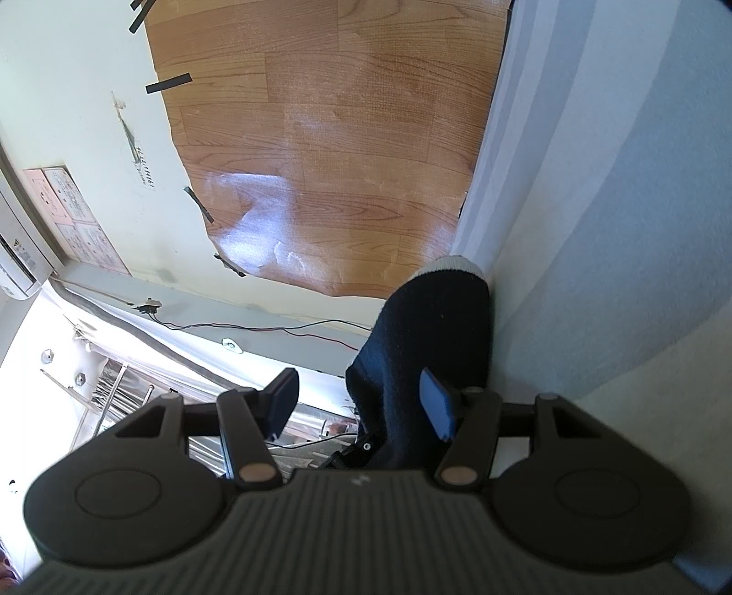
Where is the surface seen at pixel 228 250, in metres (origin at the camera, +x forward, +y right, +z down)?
(0.859, -0.342, -0.115)

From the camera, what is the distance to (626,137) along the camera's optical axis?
74 mm

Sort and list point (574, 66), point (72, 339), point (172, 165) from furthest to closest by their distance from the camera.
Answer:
point (72, 339) > point (172, 165) > point (574, 66)

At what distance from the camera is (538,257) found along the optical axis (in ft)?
0.516

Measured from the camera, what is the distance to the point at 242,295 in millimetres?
1042

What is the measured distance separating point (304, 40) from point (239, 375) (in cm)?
111.4

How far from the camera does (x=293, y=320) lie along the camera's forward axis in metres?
1.068

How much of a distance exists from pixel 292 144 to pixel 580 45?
0.527 m

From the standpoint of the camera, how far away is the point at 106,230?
0.957m

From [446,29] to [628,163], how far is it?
1.322 ft

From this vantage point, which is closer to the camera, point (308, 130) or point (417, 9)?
point (417, 9)

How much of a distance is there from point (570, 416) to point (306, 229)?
2.260 ft

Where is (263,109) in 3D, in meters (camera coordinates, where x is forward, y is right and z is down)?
(0.506, -0.159, -0.314)

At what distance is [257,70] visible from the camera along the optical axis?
0.448m

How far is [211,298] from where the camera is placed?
1114mm

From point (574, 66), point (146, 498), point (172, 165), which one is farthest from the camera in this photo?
point (172, 165)

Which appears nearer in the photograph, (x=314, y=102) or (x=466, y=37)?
(x=466, y=37)

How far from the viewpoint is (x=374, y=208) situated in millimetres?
640

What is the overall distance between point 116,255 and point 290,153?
0.944 meters

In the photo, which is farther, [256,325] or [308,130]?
[256,325]

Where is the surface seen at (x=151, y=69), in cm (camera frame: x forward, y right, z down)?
(46.0, -39.3, -43.0)

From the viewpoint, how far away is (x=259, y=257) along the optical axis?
2.783 ft

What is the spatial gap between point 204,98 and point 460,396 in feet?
2.106
